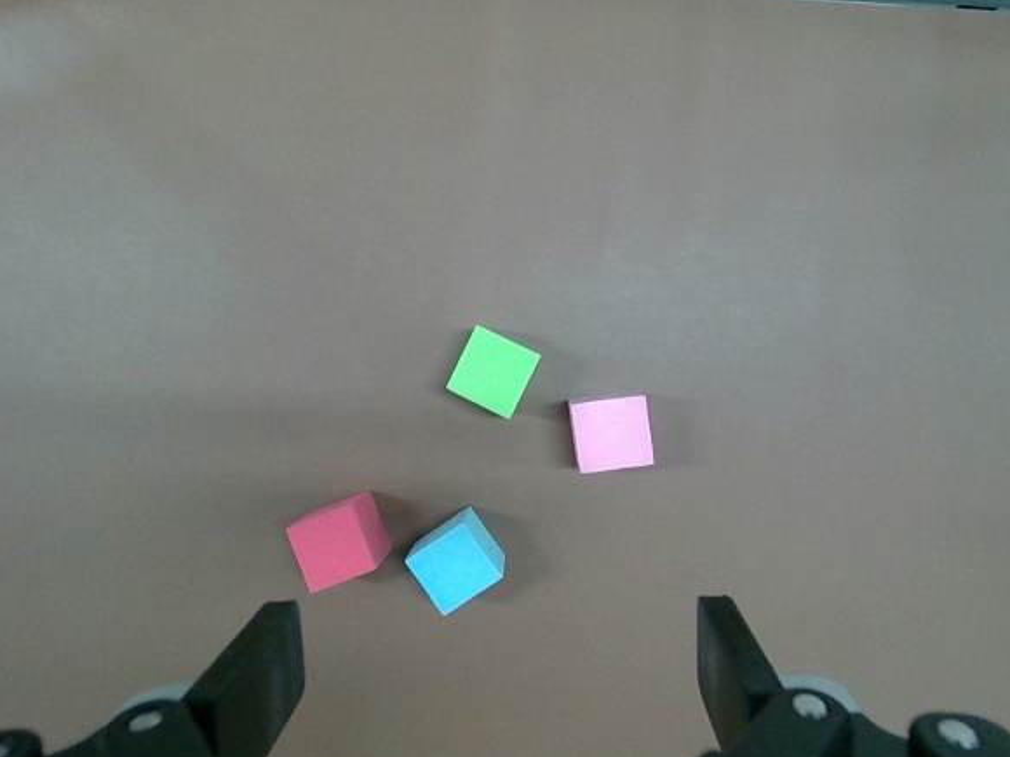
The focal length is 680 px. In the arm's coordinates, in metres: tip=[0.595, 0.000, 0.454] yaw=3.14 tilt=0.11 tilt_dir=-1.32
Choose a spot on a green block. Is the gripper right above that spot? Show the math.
Green block: at (493, 373)
Where the gripper would land: (543, 421)
Offset right in the image ≈ -0.040 m
Offset up in the image ≈ 0.046 m
Image right, in the arm's axes = (cos(yaw), sin(yaw)) = (cos(3.14), sin(3.14)) = (-1.000, 0.002)
Image up, in the arm's axes = (-sin(yaw), cos(yaw)) = (-0.002, -1.000)
Move = offset right × image right + offset up × image up = -0.040 × (-1.000, 0.002) + 0.046 × (-0.002, -1.000) = (0.040, -0.046) m
New position = tip + move = (0.595, 0.000) + (0.040, -0.046) = (0.635, -0.046) m
Length of the move = √(0.040² + (-0.046)²) = 0.061 m
Lined up (within 0.02 m)? 0.061 ≥ 0.02, so no
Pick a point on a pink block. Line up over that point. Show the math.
Pink block: at (342, 542)
Where the gripper would land: (543, 421)
Offset right in the image ≈ -0.169 m
Offset up in the image ≈ -0.093 m
Image right, in the arm's axes = (cos(yaw), sin(yaw)) = (cos(3.14), sin(3.14)) = (-1.000, 0.002)
Image up, in the arm's axes = (-sin(yaw), cos(yaw)) = (-0.002, -1.000)
Move = offset right × image right + offset up × image up = -0.169 × (-1.000, 0.002) + (-0.093) × (-0.002, -1.000) = (0.169, 0.093) m
New position = tip + move = (0.595, 0.000) + (0.169, 0.093) = (0.764, 0.093) m
Length of the move = √(0.169² + 0.093²) = 0.193 m
Lined up before the move (within 0.02 m)? 0.193 ≥ 0.02, so no
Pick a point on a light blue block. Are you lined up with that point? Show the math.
Light blue block: at (458, 559)
Where the gripper would land: (543, 421)
Offset right in the image ≈ -0.072 m
Offset up in the image ≈ -0.109 m
Image right, in the arm's axes = (cos(yaw), sin(yaw)) = (cos(3.14), sin(3.14)) = (-1.000, 0.002)
Image up, in the arm's axes = (-sin(yaw), cos(yaw)) = (-0.002, -1.000)
Move = offset right × image right + offset up × image up = -0.072 × (-1.000, 0.002) + (-0.109) × (-0.002, -1.000) = (0.072, 0.109) m
New position = tip + move = (0.595, 0.000) + (0.072, 0.109) = (0.667, 0.109) m
Length of the move = √(0.072² + 0.109²) = 0.131 m
Lined up (within 0.02 m)? 0.131 ≥ 0.02, so no
